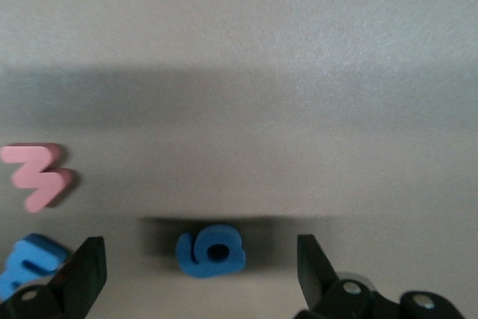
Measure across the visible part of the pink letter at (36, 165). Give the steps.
Physical span: about 3.0 cm
Edge pixels: (26, 144), (54, 198)
Span in pixels = sqrt((54 - 26)^2 + (198 - 144)^2) = 61 px
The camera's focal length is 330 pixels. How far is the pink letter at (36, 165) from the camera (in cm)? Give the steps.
Depth = focal length * physical span / span in pixels = 330 * 3.0 / 61 = 16.2 cm
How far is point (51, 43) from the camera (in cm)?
15.7
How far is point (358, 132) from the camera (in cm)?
15.9
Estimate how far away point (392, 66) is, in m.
0.15
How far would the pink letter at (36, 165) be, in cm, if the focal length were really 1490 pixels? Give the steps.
Depth = focal length * physical span / span in pixels = 1490 * 3.0 / 61 = 73.3 cm
